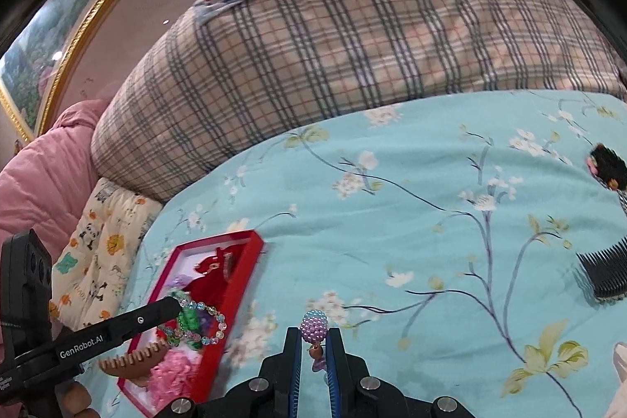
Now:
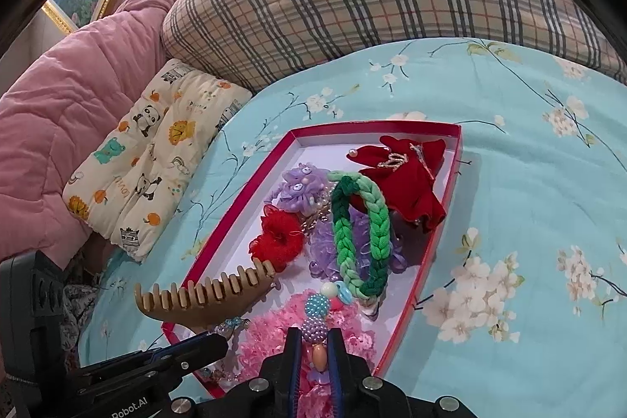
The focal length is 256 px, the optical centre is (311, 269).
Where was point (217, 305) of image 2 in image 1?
[140, 365]
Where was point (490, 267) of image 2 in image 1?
[259, 322]
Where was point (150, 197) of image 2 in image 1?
[100, 298]
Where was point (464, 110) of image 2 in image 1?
[271, 207]
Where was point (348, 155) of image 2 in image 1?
[195, 268]
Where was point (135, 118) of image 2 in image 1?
[81, 236]
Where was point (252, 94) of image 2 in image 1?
[161, 206]
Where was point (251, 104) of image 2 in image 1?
[159, 218]
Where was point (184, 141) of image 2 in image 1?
[118, 251]
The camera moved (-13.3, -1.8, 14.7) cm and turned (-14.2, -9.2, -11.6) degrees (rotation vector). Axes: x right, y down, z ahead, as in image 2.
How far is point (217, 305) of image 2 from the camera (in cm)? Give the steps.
Match in image 1: (140, 365)
Lens distortion: too large to triangulate
Estimated depth: about 19.5 cm
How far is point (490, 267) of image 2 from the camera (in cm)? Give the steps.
Match in image 1: (259, 322)
Lens distortion: too large to triangulate
Estimated depth: about 13.9 cm
